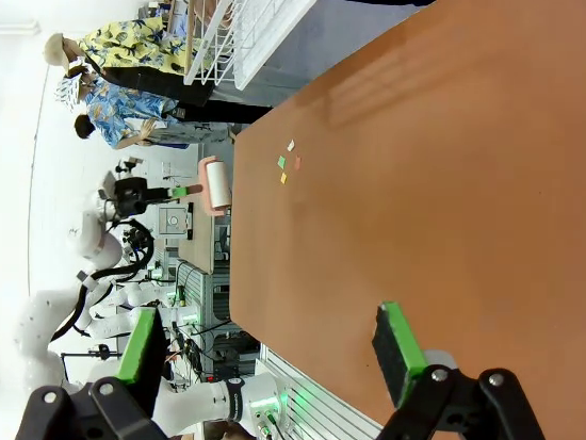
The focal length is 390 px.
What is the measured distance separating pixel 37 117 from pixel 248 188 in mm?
3102

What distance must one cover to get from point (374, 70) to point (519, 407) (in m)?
0.601

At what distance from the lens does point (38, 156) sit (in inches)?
120.40

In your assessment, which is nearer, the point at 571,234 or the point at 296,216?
the point at 571,234

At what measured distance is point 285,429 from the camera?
93.4 cm

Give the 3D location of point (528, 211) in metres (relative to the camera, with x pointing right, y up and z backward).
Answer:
(0.241, 0.009, -0.344)

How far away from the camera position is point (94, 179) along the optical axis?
333.1 cm

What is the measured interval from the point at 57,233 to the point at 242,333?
2254 mm

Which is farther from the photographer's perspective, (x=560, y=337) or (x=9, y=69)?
(x=9, y=69)

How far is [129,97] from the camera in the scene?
1984 mm

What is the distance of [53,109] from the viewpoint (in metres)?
3.134

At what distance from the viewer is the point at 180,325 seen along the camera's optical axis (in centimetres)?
217.8

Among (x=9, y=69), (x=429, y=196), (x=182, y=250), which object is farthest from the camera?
(x=9, y=69)

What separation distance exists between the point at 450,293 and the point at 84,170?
142.54 inches

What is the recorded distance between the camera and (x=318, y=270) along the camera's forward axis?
2.466 feet

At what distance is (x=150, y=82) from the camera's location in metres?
1.636

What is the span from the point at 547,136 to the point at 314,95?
1.833ft

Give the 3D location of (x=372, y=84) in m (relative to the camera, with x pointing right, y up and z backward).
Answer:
(0.134, 0.225, -0.609)

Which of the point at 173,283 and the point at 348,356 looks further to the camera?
the point at 173,283

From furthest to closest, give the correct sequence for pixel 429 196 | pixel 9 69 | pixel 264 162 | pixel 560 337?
pixel 9 69 → pixel 264 162 → pixel 429 196 → pixel 560 337

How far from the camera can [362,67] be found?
631 millimetres

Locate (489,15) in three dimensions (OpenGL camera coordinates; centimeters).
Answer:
(23.9, 24.4, -37.6)

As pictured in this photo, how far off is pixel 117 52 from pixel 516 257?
1.735 m
